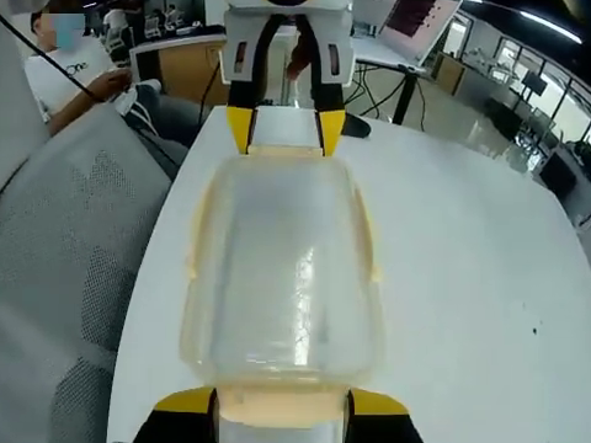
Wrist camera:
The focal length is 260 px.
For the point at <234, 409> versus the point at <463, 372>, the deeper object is the point at <463, 372>.
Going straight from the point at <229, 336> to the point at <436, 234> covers 32.8 cm.
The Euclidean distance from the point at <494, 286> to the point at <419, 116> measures 296.2 cm.
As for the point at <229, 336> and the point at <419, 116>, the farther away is the point at <419, 116>.
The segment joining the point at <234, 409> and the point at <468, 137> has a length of 361.9 cm.
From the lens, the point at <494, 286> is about 31.0 cm away.
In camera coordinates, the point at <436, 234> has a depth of 35.4 cm.
